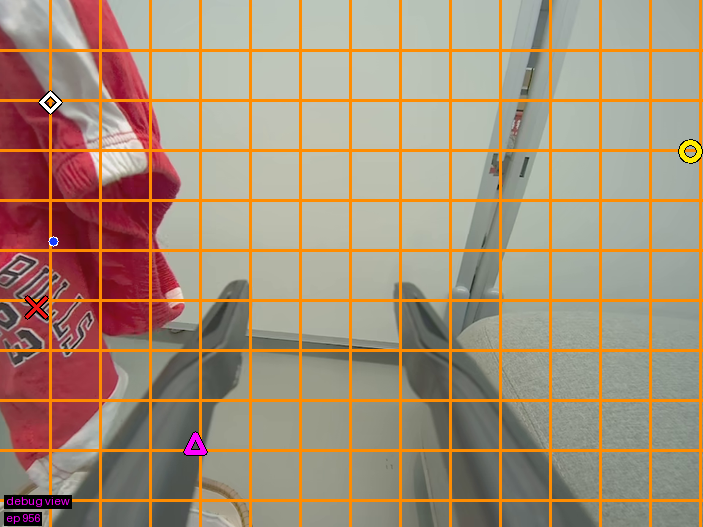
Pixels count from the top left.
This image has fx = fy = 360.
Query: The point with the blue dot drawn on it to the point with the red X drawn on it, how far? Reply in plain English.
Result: Roughly 1.5 in.
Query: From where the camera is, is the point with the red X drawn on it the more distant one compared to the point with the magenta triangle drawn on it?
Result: yes
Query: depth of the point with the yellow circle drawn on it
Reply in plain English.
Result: Somewhere near 25.8 in.
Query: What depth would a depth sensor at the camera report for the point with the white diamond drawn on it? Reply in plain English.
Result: Around 5.4 in.
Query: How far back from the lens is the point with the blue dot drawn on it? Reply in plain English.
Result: 6.9 in, roughly.
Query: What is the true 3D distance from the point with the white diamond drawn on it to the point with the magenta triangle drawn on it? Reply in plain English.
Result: The distance is about 6.3 in.
